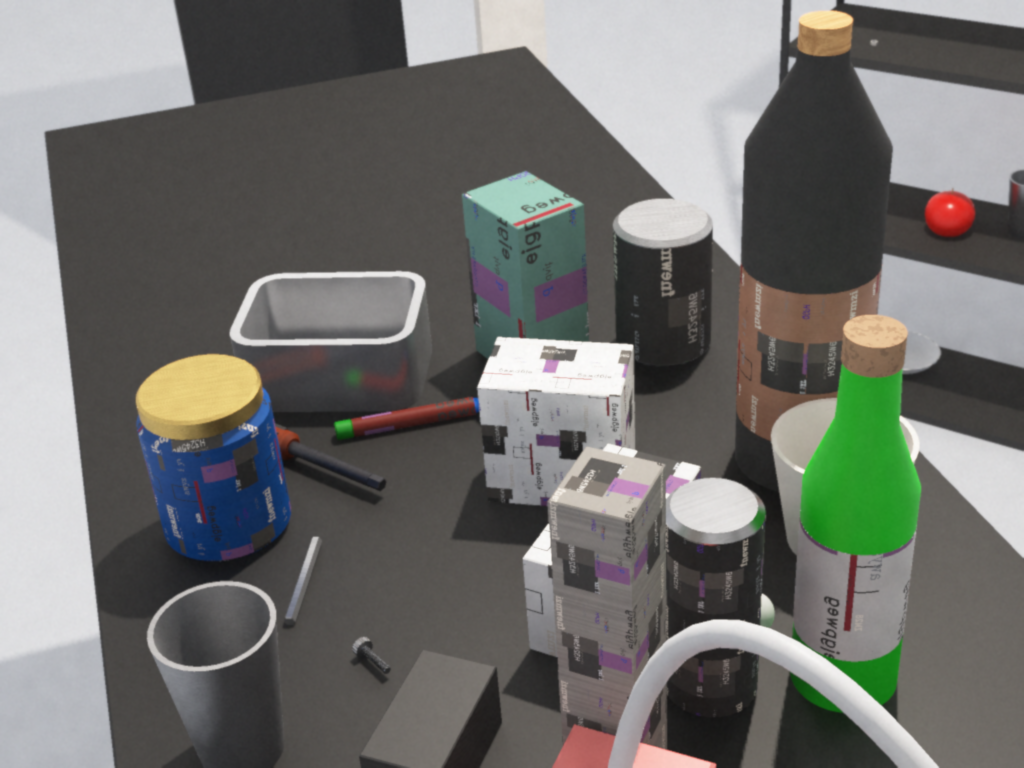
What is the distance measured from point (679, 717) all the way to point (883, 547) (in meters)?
0.158

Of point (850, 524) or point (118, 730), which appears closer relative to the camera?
point (850, 524)

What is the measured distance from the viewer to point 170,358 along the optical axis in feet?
3.738

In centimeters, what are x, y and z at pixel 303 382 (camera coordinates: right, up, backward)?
(-15.5, 0.1, -104.9)

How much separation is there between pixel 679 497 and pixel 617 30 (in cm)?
360.4

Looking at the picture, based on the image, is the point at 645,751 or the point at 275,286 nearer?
the point at 645,751

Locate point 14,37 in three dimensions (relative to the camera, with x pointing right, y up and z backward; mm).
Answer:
(-1568, 1092, -4453)

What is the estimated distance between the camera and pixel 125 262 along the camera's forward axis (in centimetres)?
128.1

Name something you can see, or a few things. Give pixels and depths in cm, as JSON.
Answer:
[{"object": "cup", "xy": [232, 691], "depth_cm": 72.5}, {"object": "bin", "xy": [336, 361], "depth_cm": 103.6}]

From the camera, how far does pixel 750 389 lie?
0.925m

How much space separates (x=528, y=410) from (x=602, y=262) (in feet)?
1.133

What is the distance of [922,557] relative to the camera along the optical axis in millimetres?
886

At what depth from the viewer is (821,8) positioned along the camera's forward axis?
13.801 feet

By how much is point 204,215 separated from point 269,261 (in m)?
0.126

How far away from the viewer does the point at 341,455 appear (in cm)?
101.5

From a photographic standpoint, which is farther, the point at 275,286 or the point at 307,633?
the point at 275,286

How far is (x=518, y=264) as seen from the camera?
3.311 feet

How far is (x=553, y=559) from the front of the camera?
0.652 meters
